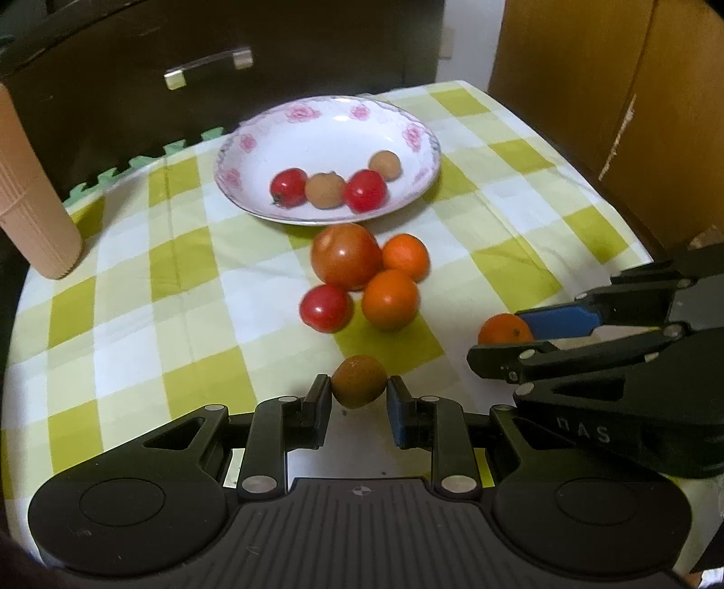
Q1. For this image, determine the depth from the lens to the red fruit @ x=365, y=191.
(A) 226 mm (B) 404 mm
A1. (A) 226 mm

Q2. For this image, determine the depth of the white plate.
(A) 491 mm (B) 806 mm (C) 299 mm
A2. (C) 299 mm

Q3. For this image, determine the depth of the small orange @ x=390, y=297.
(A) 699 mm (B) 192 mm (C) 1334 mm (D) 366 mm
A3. (B) 192 mm

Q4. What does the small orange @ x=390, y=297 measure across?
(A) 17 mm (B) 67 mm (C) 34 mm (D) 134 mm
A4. (C) 34 mm

